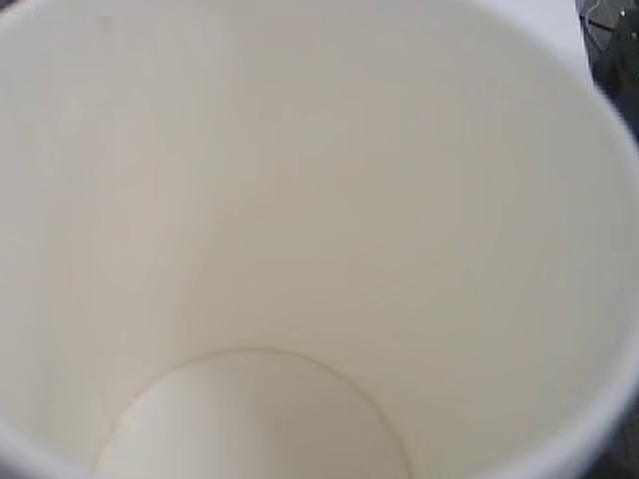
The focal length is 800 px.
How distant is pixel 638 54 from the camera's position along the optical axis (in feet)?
5.880

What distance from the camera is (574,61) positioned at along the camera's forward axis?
464mm

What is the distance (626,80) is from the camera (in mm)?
1804

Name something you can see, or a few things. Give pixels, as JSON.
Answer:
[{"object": "empty cup", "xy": [261, 217]}]

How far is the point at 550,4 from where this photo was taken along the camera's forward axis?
52.2 centimetres

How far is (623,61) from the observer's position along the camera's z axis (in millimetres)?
1855
